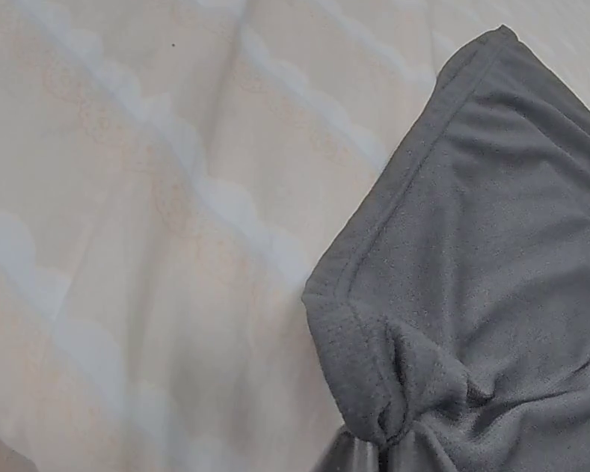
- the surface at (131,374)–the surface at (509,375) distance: 0.154 m
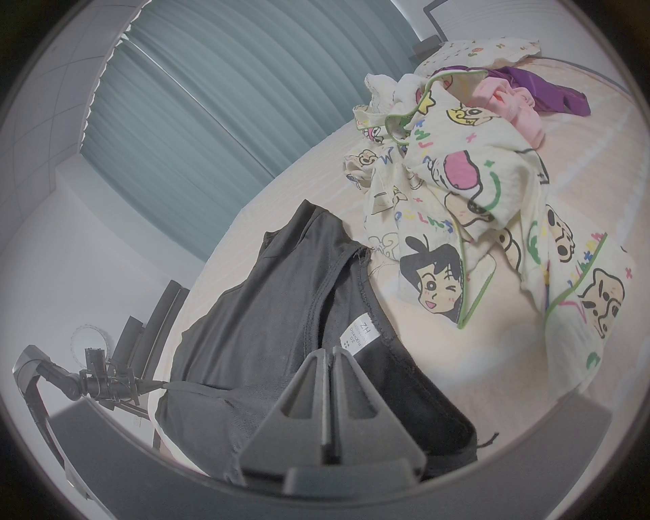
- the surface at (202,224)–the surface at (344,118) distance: 1.898 m
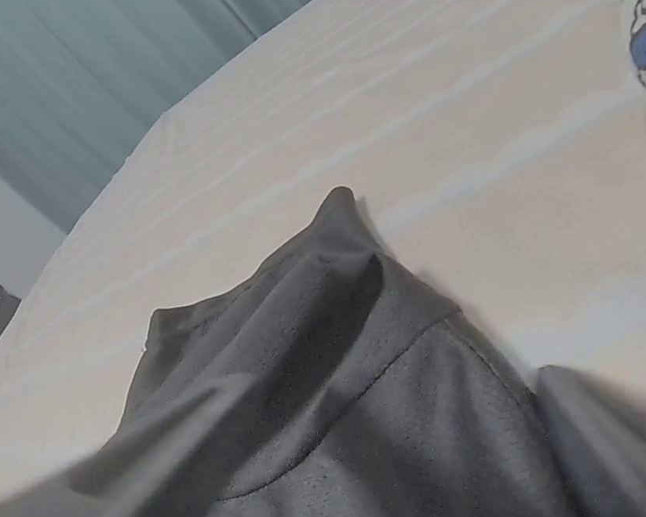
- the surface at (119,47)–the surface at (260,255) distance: 1.634 m
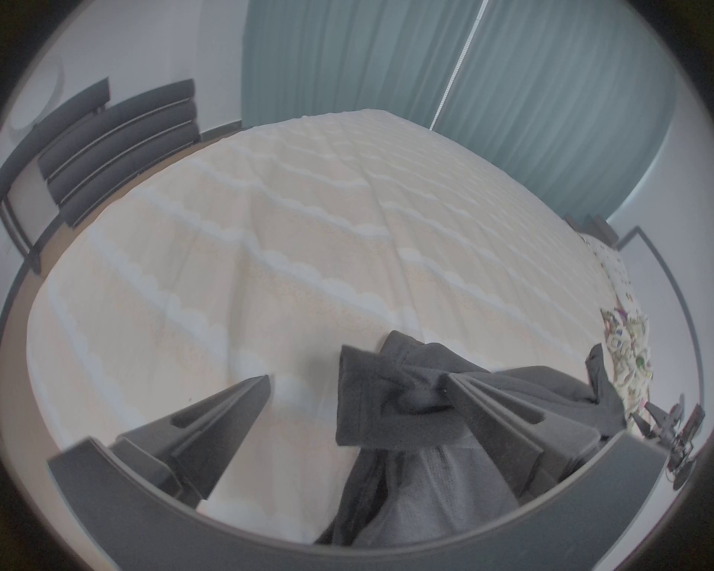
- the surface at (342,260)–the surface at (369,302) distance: 0.044 m
